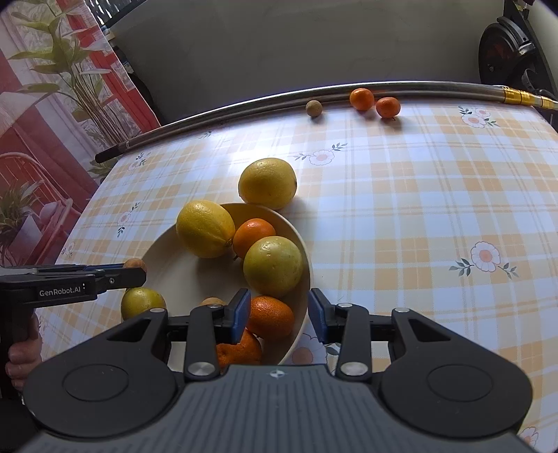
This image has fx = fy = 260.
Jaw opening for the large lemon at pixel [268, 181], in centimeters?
5.7

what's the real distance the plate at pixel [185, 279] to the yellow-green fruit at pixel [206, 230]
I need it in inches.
2.7

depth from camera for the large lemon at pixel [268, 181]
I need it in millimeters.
245

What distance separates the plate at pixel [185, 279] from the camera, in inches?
10.2

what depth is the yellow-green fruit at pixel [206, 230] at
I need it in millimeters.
226

